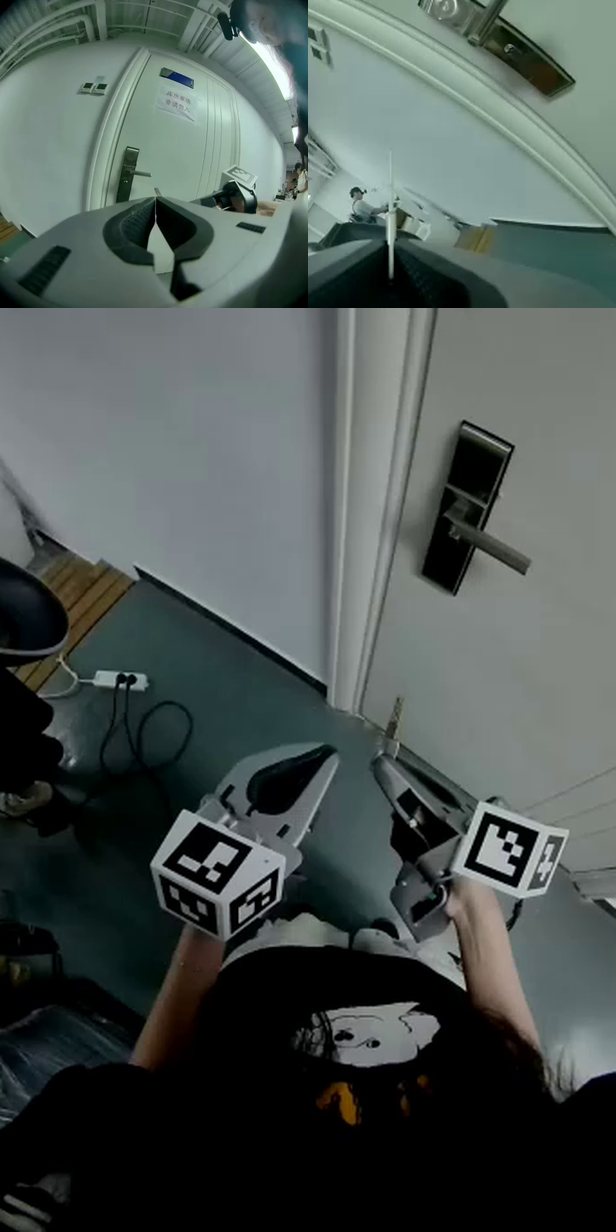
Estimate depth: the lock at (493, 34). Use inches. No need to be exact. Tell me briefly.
Around 13 in.
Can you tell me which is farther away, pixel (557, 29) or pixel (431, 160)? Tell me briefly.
Probably pixel (431, 160).
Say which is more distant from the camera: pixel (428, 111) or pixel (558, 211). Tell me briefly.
Pixel (558, 211) is further away.
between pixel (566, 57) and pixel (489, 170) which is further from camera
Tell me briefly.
Pixel (489, 170) is further away.
